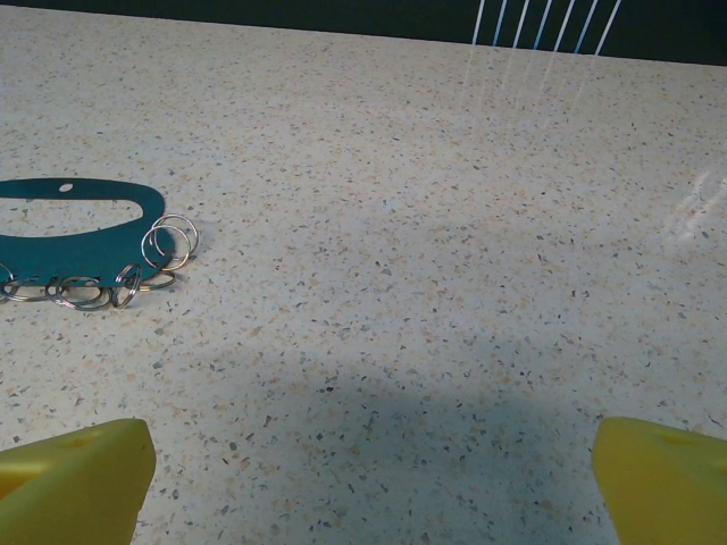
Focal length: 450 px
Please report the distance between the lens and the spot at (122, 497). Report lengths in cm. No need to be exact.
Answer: 8
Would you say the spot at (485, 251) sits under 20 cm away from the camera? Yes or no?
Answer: No
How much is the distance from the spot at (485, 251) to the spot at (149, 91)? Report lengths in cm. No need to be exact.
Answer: 27
